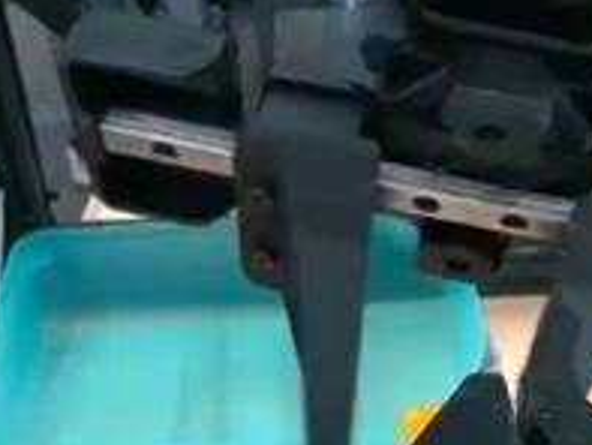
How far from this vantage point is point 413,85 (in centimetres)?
20.9

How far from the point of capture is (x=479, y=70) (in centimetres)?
20.4

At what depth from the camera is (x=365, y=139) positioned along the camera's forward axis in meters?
0.20

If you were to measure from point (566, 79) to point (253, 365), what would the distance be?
1.292ft

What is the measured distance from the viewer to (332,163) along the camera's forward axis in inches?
7.76

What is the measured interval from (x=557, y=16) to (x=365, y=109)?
4.4 centimetres

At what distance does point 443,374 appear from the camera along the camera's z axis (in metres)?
0.55

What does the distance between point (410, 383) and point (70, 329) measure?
0.674 ft

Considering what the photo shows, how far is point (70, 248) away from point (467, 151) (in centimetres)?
41.7

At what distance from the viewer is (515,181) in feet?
0.70

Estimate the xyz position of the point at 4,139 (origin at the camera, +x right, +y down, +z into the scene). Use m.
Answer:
(-0.158, -0.045, 0.571)

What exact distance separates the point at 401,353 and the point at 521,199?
36.8 cm

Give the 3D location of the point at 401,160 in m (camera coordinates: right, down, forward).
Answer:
(0.024, -0.014, 0.216)

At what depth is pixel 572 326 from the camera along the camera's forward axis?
18.9 cm

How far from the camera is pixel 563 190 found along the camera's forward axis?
0.21m

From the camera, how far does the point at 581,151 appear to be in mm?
206

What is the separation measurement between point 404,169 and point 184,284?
40.6 cm

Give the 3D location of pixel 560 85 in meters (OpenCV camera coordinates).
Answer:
(0.057, -0.029, 0.205)
